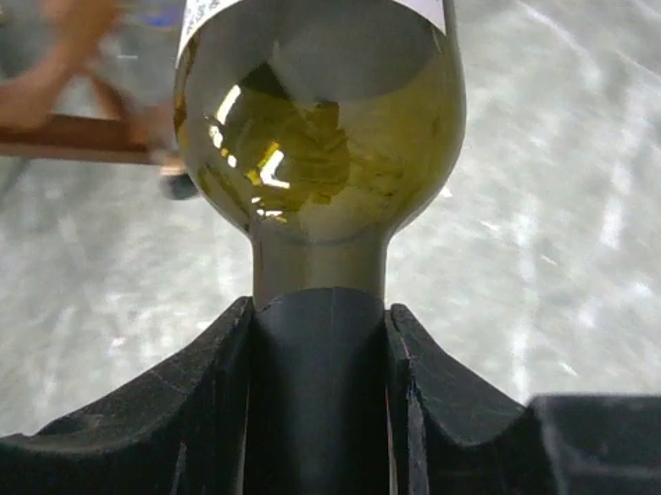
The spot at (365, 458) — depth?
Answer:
11.3 centimetres
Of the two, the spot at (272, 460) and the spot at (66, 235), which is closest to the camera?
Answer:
the spot at (272, 460)
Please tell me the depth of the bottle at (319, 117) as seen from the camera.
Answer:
12.3 centimetres
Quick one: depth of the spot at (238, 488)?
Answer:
11.7 centimetres
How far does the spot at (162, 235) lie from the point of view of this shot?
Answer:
49.6 centimetres
